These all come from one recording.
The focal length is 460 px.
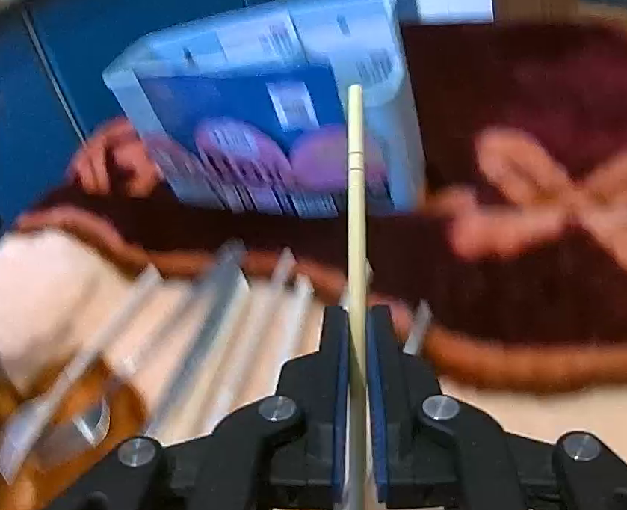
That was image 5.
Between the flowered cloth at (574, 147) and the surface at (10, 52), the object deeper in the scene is the surface at (10, 52).
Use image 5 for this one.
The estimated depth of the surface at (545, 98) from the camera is 12 inches.
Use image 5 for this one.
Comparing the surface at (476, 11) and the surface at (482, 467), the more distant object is the surface at (476, 11).
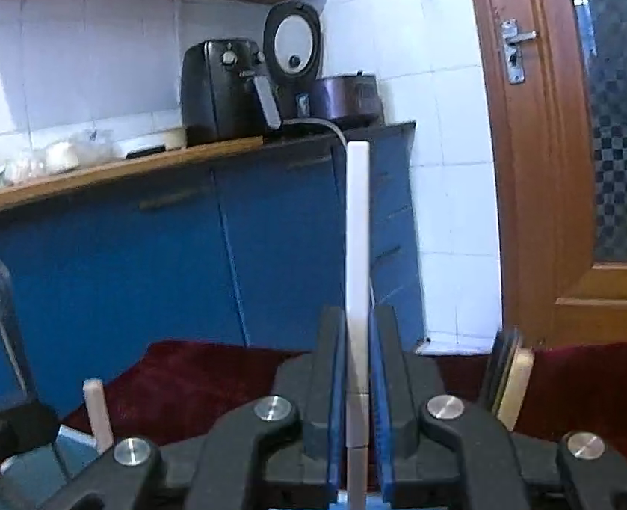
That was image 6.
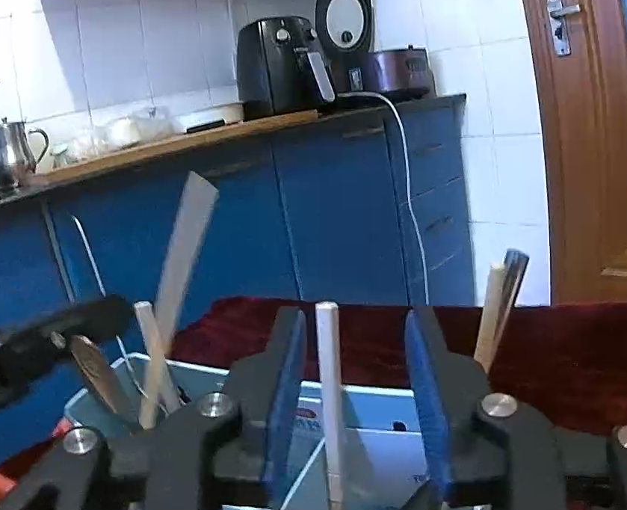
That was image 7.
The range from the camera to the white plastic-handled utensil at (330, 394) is 7 inches.
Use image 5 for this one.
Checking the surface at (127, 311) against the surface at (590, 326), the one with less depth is the surface at (590, 326).
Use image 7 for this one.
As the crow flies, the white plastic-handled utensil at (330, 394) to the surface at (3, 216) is 25 inches.
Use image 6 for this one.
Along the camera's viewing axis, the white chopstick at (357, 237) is 5 inches out.
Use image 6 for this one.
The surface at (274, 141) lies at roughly 39 inches from the camera.
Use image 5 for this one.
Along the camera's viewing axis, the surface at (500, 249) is 9 inches out.
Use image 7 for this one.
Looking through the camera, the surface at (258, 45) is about 44 inches away.
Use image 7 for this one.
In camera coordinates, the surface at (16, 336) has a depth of 5 inches.
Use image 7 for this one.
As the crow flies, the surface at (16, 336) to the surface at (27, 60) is 46 inches.
